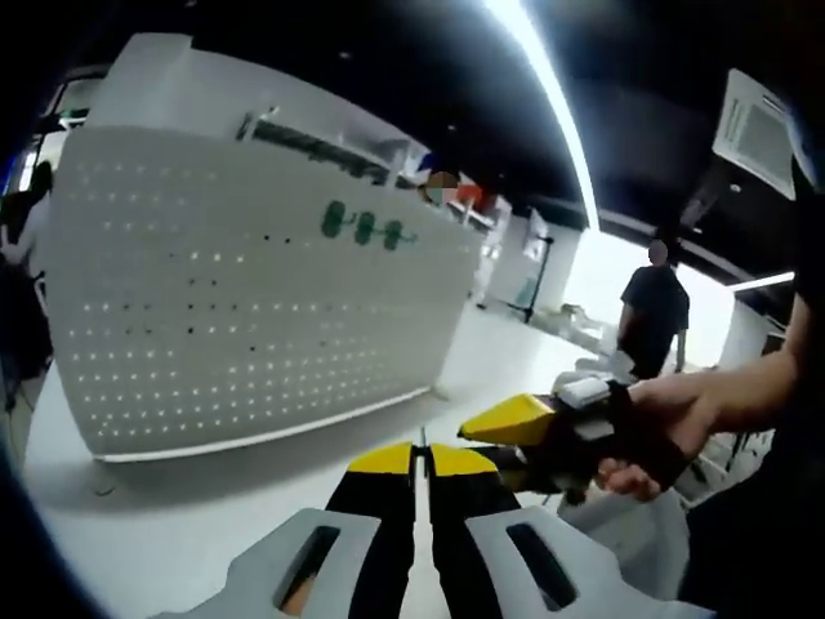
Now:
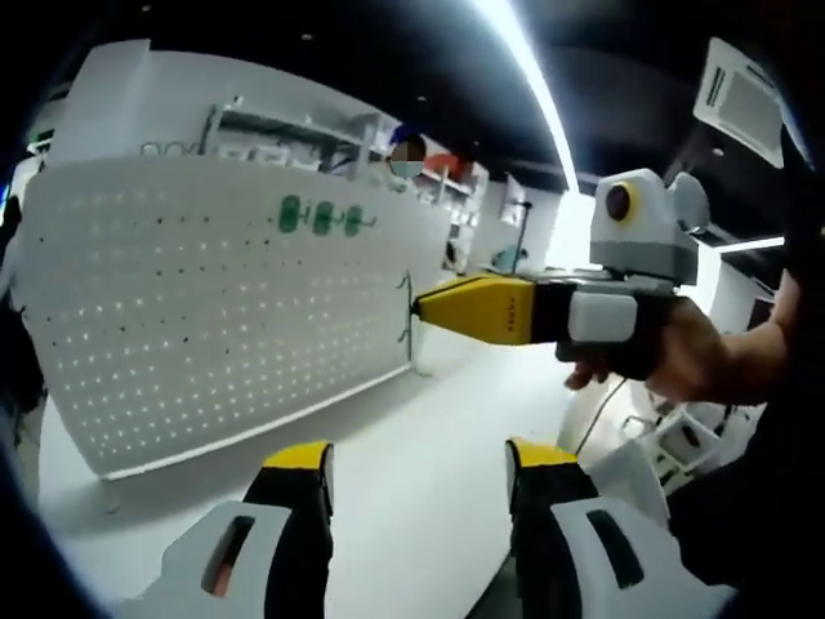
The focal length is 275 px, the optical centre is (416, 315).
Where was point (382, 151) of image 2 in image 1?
[409, 178]
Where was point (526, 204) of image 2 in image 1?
[548, 239]
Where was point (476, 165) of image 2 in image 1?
[499, 198]
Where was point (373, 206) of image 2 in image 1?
[413, 224]
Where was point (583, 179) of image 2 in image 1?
[604, 217]
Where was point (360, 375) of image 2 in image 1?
[381, 392]
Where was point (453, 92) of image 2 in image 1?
[482, 122]
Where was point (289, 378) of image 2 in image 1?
[312, 385]
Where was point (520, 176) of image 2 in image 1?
[542, 210]
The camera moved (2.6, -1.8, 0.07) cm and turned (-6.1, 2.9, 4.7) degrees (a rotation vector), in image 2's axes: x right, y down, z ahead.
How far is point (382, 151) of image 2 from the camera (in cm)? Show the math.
Same point in image 1: (409, 178)
Lens distortion: too large to triangulate
Estimated depth ~ 250.5 cm
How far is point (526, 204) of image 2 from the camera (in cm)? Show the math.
Same point in image 1: (548, 239)
Lens distortion: too large to triangulate
Estimated depth ~ 202.9 cm
